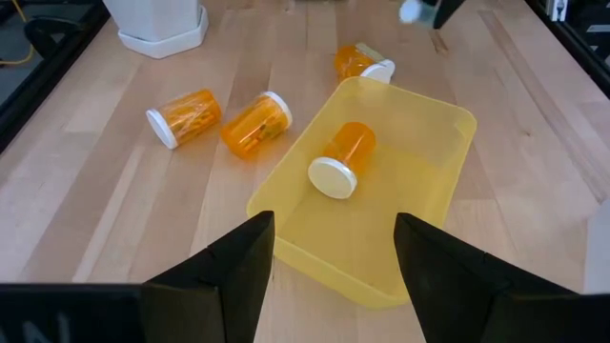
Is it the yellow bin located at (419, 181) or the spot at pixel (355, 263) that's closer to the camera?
spot at pixel (355, 263)
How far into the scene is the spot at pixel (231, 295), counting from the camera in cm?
6.7
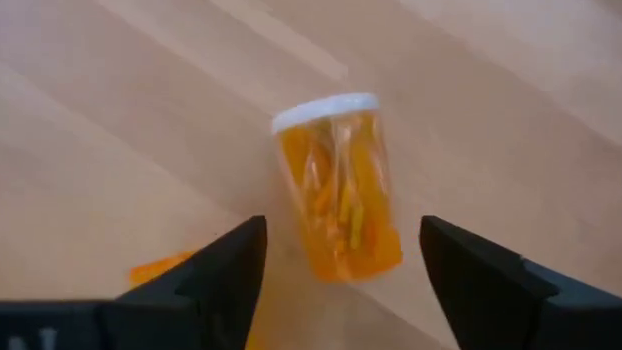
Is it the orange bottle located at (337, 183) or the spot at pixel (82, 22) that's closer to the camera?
orange bottle located at (337, 183)
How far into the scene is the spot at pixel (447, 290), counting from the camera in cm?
8.8
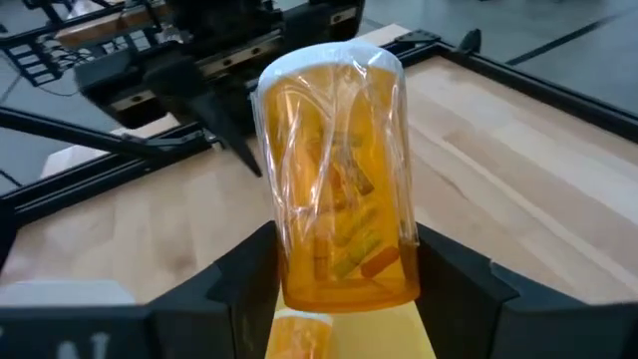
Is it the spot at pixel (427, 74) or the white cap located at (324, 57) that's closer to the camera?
white cap located at (324, 57)
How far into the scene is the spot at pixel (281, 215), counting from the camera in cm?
9.0
